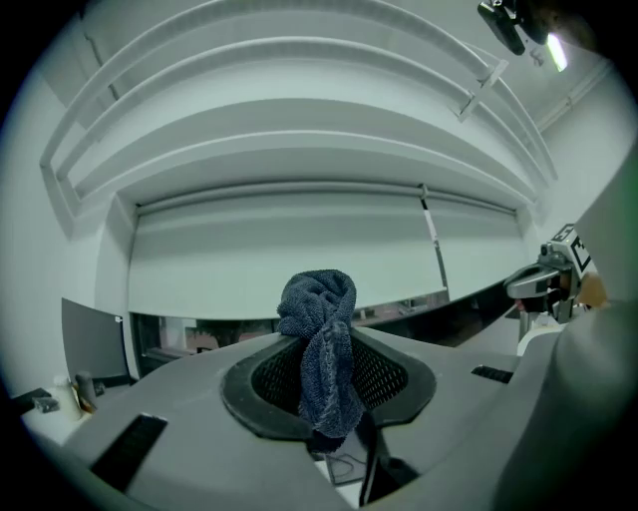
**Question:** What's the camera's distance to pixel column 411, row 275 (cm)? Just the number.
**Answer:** 66.3

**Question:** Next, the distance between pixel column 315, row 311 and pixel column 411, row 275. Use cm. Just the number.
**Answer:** 71.2

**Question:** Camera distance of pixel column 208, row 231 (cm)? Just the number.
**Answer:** 59.0

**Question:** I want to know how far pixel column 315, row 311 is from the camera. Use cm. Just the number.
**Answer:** 9.5

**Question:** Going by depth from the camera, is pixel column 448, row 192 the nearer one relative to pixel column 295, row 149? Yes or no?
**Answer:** No.

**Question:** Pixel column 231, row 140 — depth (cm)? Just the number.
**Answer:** 48.4

